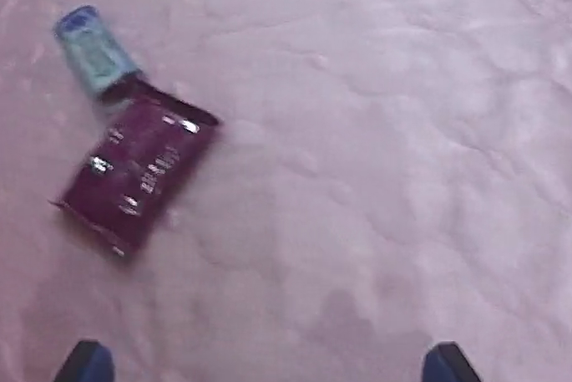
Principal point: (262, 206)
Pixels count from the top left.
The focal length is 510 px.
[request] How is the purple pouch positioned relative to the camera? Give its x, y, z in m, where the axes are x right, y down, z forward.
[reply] (-0.049, -0.032, 0.225)
